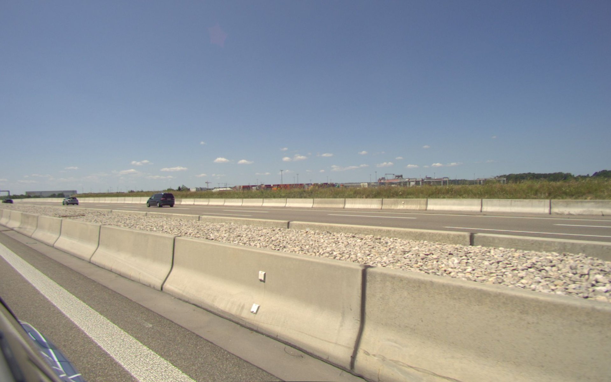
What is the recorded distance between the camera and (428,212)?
862 inches

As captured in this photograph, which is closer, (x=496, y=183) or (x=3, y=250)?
(x=3, y=250)

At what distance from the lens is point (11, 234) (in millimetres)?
12991

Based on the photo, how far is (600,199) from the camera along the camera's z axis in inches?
662

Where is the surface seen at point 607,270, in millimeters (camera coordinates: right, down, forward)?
(2569, 659, 2661)

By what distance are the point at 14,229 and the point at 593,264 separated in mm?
19543

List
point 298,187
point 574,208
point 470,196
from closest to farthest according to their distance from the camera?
1. point 574,208
2. point 470,196
3. point 298,187

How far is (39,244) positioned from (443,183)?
25.2 metres

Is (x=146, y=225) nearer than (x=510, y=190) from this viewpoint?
Yes

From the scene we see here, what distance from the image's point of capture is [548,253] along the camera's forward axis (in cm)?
346

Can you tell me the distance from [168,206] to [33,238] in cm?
2564

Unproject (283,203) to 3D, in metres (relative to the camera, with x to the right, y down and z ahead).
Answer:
(-1.76, 1.36, 32.24)

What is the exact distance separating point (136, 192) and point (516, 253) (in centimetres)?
7333

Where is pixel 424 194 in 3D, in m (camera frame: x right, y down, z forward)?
(10.23, 0.32, 26.15)

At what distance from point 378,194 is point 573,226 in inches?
674

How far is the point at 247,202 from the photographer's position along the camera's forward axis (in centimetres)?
3615

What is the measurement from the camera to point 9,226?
15.6m

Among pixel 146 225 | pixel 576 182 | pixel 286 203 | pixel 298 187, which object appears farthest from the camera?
pixel 298 187

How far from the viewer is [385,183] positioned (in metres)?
29.9

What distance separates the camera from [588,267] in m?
2.78

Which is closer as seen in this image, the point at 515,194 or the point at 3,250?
the point at 3,250

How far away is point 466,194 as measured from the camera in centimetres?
2421

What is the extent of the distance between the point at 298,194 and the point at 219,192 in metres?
15.3
